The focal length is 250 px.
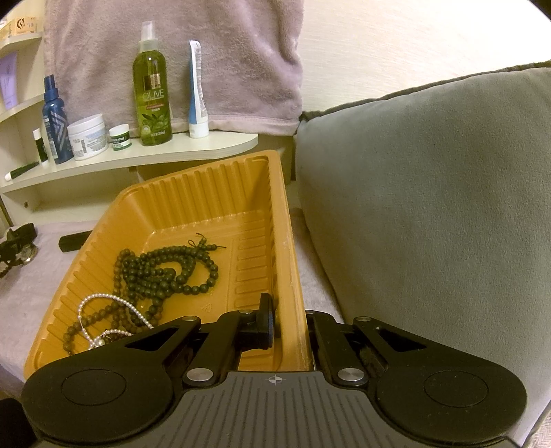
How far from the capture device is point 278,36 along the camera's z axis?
268 mm

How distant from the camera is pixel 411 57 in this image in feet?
1.031

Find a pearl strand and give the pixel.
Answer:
[99, 342]

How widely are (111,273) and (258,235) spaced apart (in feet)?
0.542

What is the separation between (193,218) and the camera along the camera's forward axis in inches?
12.32

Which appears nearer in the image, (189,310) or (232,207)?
(189,310)

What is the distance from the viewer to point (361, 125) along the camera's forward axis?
211mm

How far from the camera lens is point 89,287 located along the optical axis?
19.1 cm

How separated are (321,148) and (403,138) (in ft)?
0.345

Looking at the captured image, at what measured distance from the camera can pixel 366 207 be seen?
0.196m

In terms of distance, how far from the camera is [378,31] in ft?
0.949

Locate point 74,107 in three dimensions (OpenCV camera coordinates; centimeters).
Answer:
(-31.9, -20.6, 27.7)

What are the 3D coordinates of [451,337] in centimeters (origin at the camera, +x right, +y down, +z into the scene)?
(11.9, 6.8, 13.2)

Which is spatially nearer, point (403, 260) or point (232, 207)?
point (403, 260)

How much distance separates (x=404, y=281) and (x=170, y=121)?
1.120 feet

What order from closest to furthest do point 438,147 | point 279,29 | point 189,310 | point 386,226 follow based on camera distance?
1. point 438,147
2. point 386,226
3. point 189,310
4. point 279,29

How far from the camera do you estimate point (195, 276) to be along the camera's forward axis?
0.244m

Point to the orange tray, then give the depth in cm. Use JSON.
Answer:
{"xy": [220, 192], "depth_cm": 30.0}

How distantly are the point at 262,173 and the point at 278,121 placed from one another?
4.40 inches
